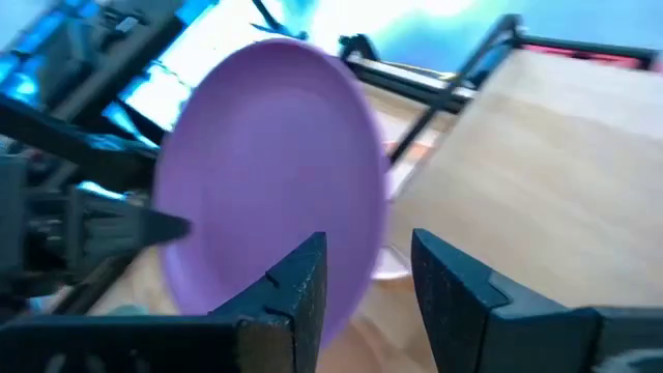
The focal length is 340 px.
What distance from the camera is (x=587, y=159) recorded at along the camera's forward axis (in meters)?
0.21

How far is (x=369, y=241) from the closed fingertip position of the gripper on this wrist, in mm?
54

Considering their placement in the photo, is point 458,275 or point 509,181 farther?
point 509,181

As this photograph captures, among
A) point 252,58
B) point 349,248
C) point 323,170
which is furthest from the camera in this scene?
point 252,58

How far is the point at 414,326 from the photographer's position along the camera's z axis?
353mm

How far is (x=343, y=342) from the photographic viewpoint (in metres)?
0.38

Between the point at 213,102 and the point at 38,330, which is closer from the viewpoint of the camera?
the point at 38,330

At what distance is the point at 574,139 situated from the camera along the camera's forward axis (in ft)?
0.74

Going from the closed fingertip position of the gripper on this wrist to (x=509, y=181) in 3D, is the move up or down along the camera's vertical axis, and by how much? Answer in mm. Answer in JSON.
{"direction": "up", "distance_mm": 22}

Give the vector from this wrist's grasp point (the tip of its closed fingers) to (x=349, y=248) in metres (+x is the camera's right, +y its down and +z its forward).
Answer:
(-0.004, 0.013, 0.066)

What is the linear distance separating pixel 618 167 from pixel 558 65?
0.317 feet

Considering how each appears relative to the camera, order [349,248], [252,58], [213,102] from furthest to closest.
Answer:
[213,102], [252,58], [349,248]

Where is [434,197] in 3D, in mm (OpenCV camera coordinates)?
(73, 8, 251)

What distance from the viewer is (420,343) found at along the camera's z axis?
0.34 m

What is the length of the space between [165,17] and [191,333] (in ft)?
3.21

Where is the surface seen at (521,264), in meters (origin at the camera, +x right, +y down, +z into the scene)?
(0.112, 0.047, 0.204)

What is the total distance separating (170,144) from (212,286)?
0.376 feet

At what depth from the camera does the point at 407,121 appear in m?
0.49

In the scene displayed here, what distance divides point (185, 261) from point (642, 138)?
32.2cm

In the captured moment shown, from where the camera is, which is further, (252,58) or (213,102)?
(213,102)

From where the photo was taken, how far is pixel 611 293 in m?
0.18

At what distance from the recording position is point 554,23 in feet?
4.94

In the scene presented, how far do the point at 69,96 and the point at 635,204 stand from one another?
41.67 inches

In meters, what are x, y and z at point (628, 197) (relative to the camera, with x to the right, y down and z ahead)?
(0.171, 0.006, 0.195)

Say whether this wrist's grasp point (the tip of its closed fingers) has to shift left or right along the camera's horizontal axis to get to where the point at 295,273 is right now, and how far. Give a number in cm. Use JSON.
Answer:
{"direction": "left", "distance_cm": 2.0}

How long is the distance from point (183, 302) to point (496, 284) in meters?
0.23

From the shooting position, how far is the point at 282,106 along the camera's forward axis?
222 millimetres
